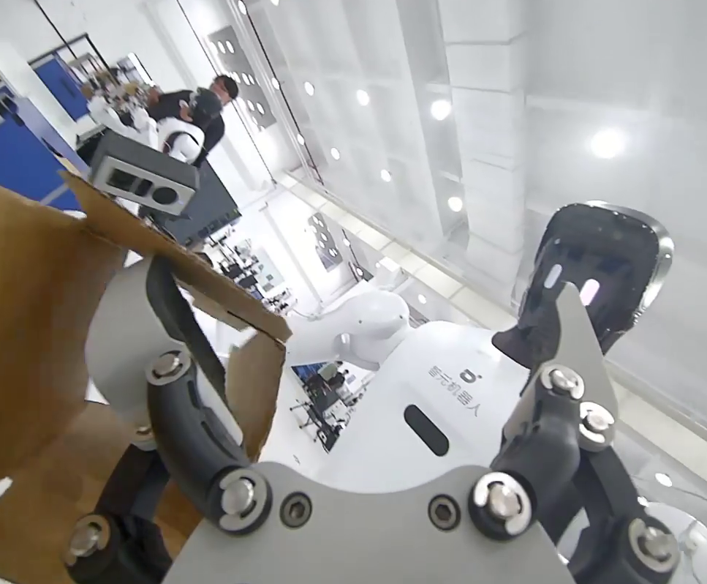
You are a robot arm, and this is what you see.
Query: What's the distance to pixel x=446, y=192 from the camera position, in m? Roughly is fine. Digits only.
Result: 9.7
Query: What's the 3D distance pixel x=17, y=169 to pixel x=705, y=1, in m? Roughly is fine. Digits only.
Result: 7.7
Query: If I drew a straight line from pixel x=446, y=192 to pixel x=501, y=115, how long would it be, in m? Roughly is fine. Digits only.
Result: 2.6
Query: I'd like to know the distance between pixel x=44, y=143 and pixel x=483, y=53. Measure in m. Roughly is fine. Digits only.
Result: 8.4
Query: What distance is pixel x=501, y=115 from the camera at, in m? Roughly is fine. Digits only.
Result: 7.5
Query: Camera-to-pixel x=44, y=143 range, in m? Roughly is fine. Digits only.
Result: 0.9
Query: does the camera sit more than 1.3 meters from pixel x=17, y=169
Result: No.
